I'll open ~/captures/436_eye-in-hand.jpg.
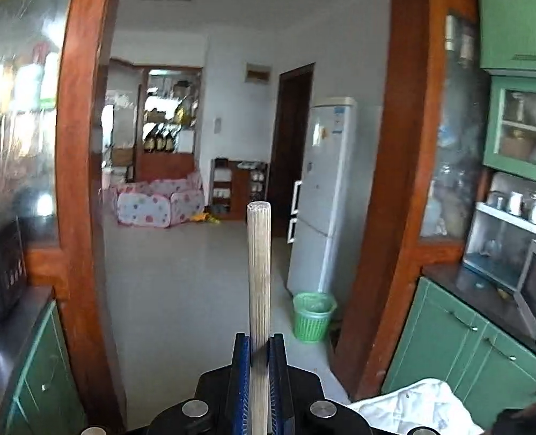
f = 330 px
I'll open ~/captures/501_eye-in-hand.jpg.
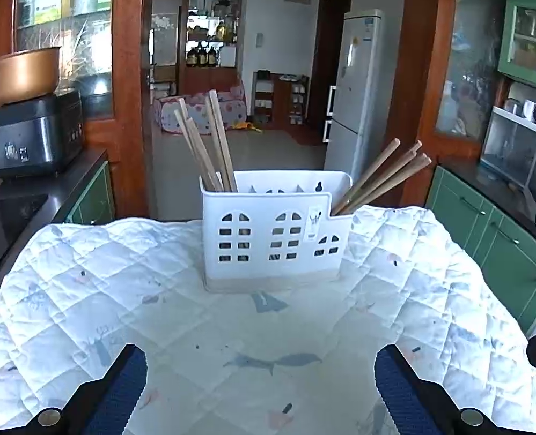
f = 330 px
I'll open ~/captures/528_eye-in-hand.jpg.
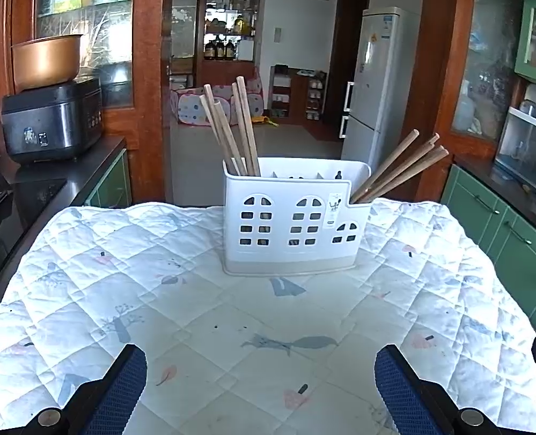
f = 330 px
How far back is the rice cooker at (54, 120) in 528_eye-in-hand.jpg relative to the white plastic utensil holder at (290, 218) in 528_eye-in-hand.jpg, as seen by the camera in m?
Around 0.34 m.

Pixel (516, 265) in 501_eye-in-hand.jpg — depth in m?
Around 0.90 m.

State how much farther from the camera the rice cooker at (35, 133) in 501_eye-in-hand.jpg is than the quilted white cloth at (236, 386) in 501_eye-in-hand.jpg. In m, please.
Around 0.42 m.

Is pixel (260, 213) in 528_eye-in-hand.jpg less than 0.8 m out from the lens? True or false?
True.

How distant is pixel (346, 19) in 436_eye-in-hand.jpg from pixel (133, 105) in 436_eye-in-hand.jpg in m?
Around 3.17 m.

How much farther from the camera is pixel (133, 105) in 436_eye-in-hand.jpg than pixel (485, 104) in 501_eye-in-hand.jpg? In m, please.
3.06 m.

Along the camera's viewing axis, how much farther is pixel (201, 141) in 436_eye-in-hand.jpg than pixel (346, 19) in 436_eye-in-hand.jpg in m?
Around 1.57 m.

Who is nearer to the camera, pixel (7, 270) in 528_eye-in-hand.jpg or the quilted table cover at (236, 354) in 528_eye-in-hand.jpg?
The quilted table cover at (236, 354) in 528_eye-in-hand.jpg.

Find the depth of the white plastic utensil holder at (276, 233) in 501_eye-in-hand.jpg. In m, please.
Around 0.40 m.

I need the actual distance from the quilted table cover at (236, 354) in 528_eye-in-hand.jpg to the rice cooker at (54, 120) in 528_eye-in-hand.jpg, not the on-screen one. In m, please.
Around 0.81 m.

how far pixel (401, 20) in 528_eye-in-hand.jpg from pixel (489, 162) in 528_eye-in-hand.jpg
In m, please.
Around 1.02 m.

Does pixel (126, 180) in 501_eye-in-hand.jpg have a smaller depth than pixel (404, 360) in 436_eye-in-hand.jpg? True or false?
True.

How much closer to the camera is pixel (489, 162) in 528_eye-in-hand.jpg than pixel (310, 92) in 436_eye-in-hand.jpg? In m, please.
2.08 m.

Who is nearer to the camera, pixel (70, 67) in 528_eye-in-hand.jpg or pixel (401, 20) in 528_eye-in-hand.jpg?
Pixel (70, 67) in 528_eye-in-hand.jpg.

